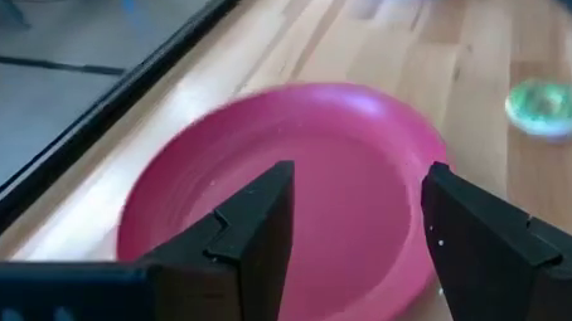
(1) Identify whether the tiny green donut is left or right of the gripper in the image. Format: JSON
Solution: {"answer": "right"}
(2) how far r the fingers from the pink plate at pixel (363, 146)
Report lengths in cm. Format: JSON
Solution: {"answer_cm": 17.8}
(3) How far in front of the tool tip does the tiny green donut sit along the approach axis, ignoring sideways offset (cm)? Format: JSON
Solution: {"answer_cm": 16.4}
